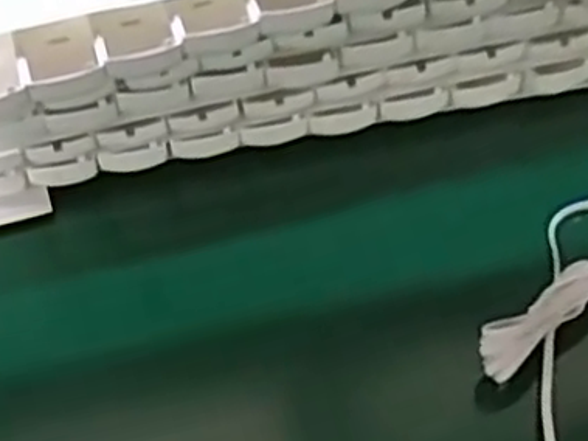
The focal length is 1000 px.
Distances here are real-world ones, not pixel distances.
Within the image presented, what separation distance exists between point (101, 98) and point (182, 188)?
3.13 inches

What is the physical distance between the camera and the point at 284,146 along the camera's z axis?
0.58 metres

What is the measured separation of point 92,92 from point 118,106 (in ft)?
0.09

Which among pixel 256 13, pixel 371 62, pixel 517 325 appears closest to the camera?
pixel 517 325

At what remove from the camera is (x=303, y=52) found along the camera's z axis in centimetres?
52.2

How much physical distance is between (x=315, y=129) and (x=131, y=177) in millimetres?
108

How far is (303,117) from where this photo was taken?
1.841ft

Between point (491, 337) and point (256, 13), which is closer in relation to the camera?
point (491, 337)

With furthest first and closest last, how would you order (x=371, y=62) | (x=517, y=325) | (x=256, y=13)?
(x=371, y=62)
(x=256, y=13)
(x=517, y=325)

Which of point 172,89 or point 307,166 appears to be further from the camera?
point 307,166

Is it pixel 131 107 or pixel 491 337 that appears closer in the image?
pixel 491 337

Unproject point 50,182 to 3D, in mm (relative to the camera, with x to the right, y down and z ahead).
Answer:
(-134, -21, 544)

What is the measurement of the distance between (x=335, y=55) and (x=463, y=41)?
76 millimetres

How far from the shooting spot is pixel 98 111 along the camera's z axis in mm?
519

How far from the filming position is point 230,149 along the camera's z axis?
1.853 feet

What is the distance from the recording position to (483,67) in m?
0.57

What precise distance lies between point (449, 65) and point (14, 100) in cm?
24.3

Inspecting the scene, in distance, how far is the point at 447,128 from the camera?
58.3 centimetres

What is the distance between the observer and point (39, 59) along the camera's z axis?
510 millimetres

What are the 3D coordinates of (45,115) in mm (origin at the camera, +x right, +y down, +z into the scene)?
(-129, -55, 512)

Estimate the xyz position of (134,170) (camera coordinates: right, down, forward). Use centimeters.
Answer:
(-9.0, -2.8, 56.0)

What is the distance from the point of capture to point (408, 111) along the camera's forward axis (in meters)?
0.58

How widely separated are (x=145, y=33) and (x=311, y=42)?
0.286 feet
